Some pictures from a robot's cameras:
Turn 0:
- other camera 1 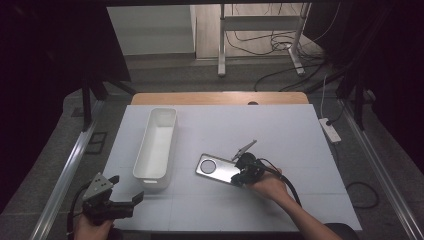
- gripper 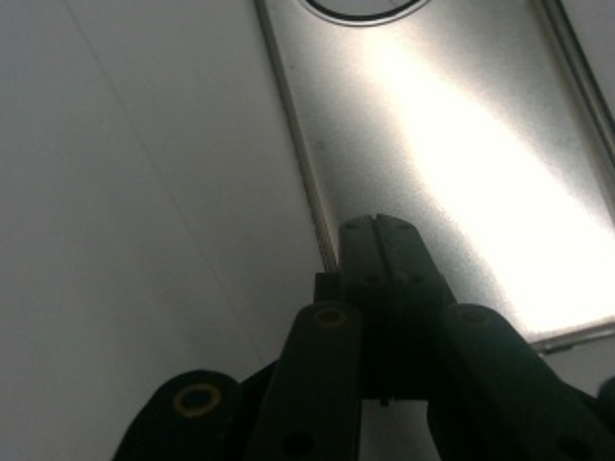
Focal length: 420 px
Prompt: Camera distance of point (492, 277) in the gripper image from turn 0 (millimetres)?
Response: 108 mm

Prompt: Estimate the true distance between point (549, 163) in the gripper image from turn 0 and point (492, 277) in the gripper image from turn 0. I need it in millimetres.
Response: 34 mm

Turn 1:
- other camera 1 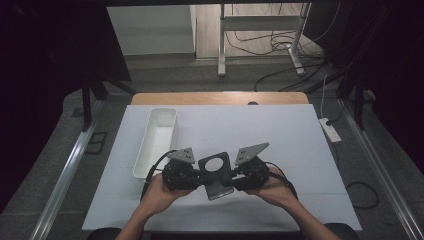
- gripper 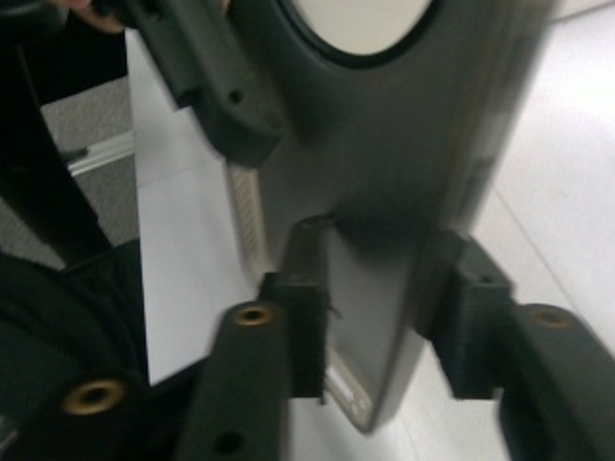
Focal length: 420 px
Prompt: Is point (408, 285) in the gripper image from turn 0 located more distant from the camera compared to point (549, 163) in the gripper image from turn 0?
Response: no

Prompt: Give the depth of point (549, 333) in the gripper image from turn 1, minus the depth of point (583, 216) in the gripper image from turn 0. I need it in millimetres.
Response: -42 mm

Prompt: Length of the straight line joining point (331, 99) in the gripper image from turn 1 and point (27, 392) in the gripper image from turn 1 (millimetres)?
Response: 246 mm

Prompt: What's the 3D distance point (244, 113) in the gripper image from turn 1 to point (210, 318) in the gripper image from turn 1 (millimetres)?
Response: 153 mm

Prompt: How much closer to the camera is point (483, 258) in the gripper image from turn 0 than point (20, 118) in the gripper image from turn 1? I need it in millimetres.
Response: 252 mm

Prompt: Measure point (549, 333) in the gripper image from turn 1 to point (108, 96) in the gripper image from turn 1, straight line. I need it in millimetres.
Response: 1713 mm

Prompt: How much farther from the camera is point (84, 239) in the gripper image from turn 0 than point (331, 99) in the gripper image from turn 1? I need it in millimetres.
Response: 53 mm

